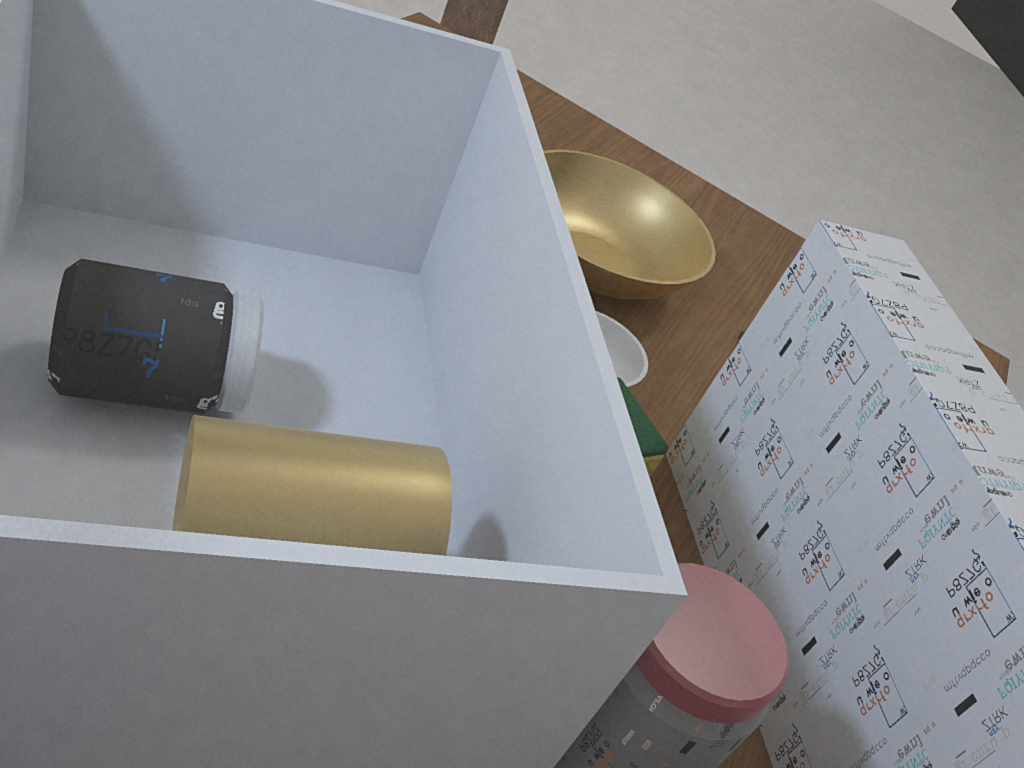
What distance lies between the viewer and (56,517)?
0.46 metres

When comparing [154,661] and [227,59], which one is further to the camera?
[227,59]

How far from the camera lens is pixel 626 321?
746 millimetres

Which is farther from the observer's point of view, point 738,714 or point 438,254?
point 438,254

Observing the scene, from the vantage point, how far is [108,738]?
1.099 ft

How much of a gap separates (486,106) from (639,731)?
0.37 meters

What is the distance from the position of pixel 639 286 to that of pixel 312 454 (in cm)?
35.6

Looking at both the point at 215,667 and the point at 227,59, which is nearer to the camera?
the point at 215,667

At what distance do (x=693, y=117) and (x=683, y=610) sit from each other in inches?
100.68

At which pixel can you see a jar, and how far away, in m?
(154,339), 0.482 m

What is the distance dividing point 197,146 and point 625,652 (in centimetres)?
41.0

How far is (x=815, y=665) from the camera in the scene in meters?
0.48

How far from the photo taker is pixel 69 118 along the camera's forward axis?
576 millimetres

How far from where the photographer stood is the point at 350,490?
406 mm

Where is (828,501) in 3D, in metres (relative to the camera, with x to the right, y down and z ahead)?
(0.154, 0.057, 0.494)

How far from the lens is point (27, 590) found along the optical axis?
275mm

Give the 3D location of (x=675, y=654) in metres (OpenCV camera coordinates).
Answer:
(0.059, 0.097, 0.367)

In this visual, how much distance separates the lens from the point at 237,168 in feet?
2.02
